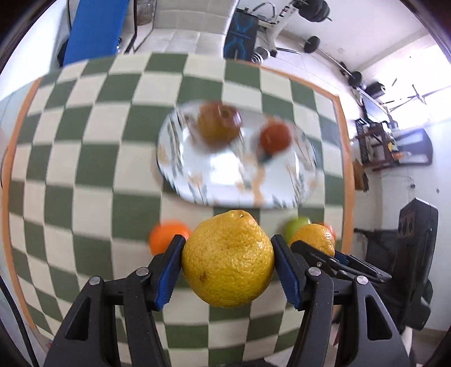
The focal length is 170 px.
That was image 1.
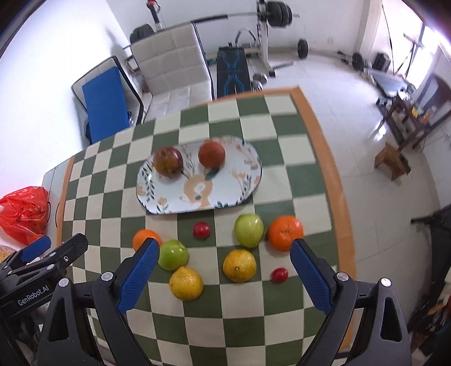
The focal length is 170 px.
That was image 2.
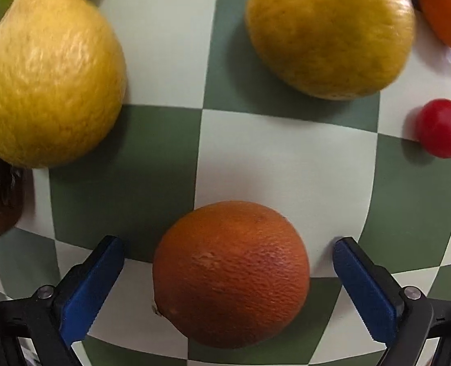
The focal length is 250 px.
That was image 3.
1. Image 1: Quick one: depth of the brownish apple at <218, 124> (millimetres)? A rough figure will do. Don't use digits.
Two hundred thirteen millimetres.
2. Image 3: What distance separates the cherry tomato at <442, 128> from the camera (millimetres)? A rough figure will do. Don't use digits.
Eighty-two millimetres.
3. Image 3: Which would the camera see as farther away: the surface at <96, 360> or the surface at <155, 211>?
The surface at <96, 360>.
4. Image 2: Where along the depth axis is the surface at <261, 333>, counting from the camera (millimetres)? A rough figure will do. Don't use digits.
Two hundred thirty-eight millimetres.
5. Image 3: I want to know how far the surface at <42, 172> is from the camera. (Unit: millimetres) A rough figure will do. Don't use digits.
One hundred nine millimetres.
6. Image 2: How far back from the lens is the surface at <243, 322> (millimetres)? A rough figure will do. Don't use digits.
Two hundred fifty-four millimetres.
